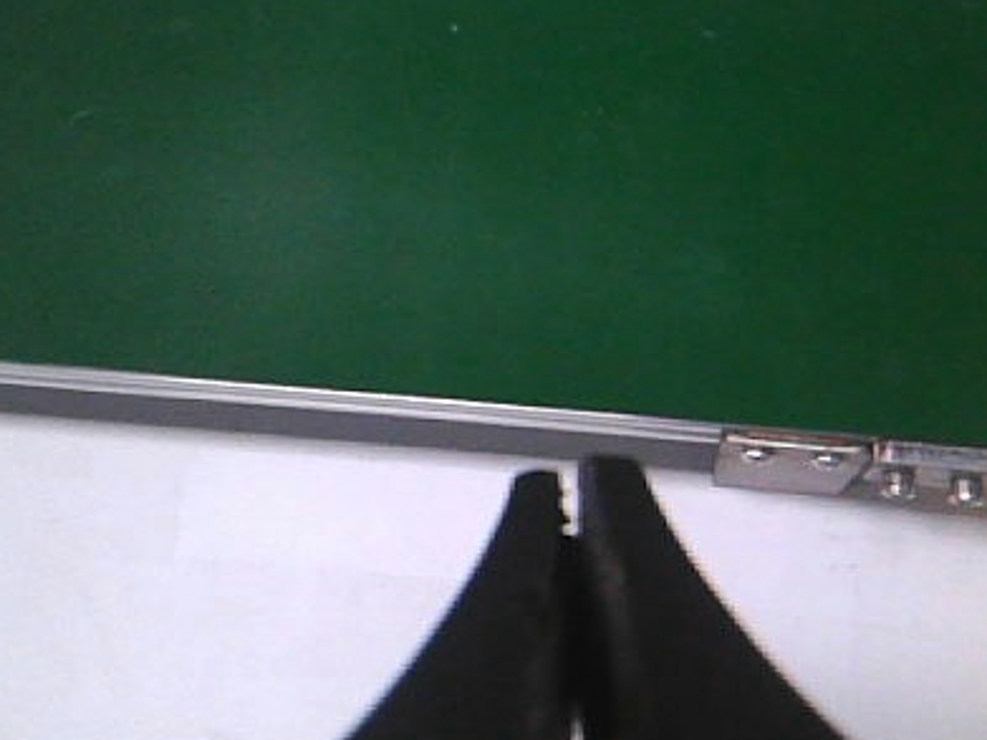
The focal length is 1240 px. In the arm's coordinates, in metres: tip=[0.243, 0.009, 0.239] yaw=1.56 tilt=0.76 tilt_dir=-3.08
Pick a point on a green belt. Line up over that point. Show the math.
Green belt: pixel (480, 130)
Going straight down, the gripper lands at: (658, 665)
Offset right in the image ≈ -0.038 m
Offset up in the image ≈ 0.126 m
Image right, in the arm's axes = (cos(yaw), sin(yaw)) = (cos(1.56), sin(1.56)) = (0.011, 1.000)
Image up, in the arm's axes = (-sin(yaw), cos(yaw)) = (-1.000, 0.011)
Move = offset right × image right + offset up × image up = -0.038 × (0.011, 1.000) + 0.126 × (-1.000, 0.011) = (-0.126, -0.037) m
Goal = tip + move = (0.243, 0.009) + (-0.126, -0.037) = (0.117, -0.028) m
Length of the move = √((-0.126)² + (-0.037)²) = 0.131 m
Lined up before the move (within 0.02 m)? 0.131 ≥ 0.02, so no
